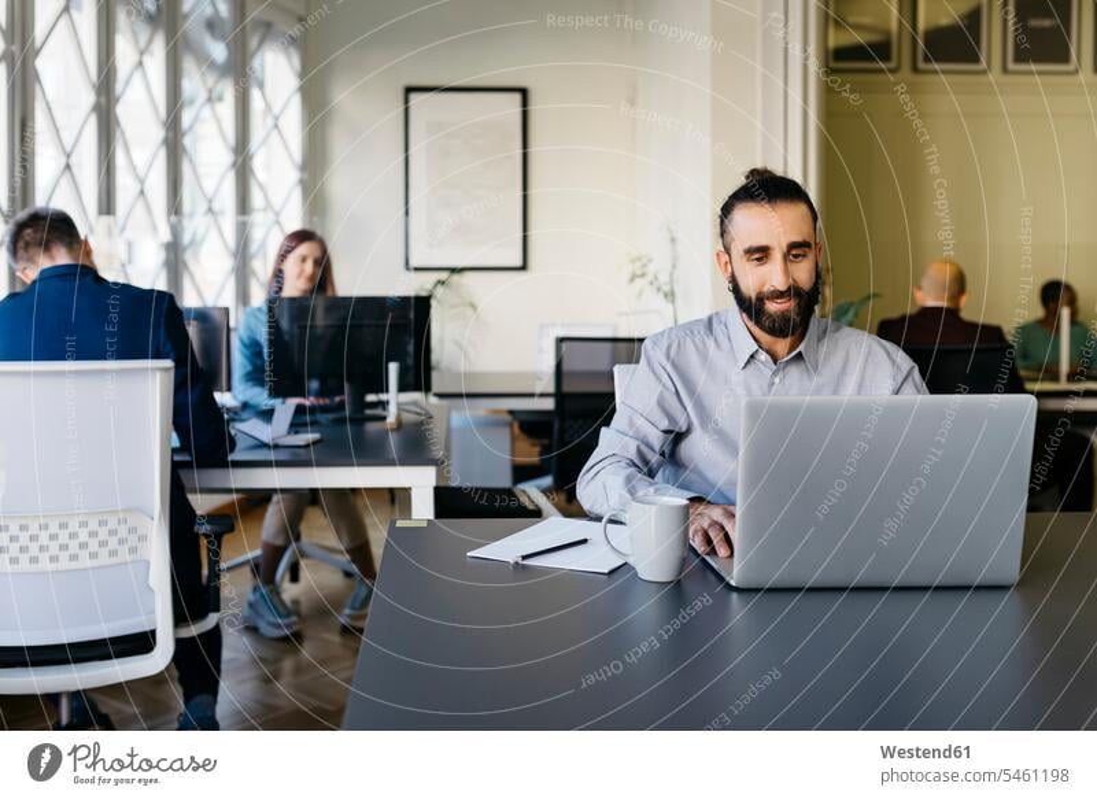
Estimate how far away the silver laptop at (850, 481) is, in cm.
102.3
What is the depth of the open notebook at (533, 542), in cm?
125.9
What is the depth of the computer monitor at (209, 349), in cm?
312.7
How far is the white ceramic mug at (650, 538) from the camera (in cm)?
110.8
